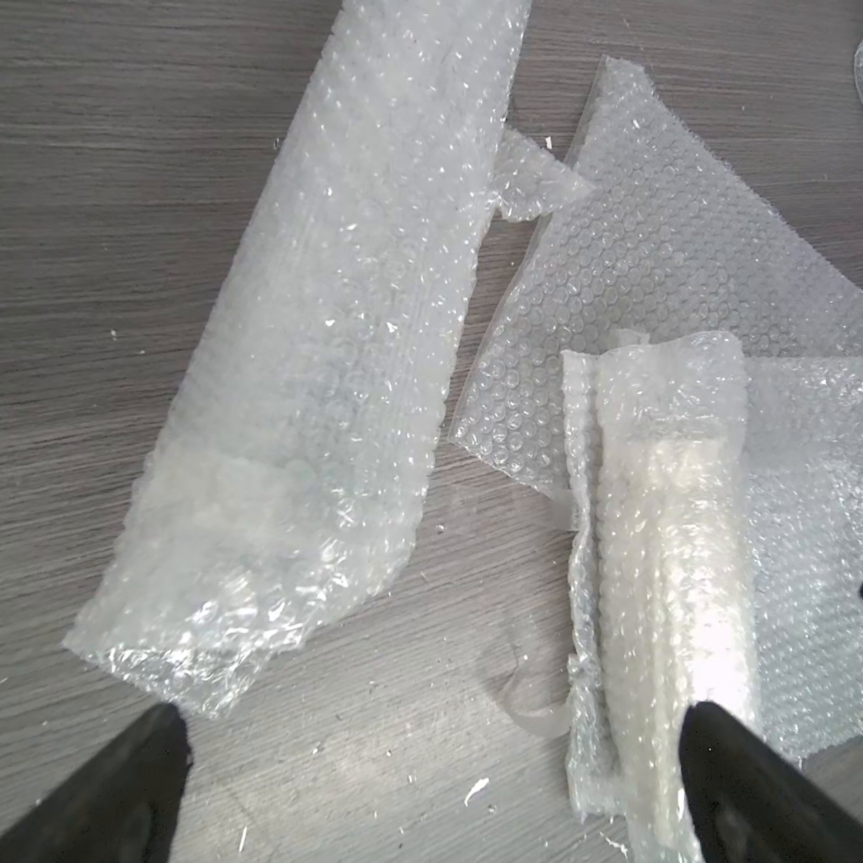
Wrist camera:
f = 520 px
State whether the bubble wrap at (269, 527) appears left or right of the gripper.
Left.
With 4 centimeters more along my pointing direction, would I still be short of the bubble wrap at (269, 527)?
Yes.
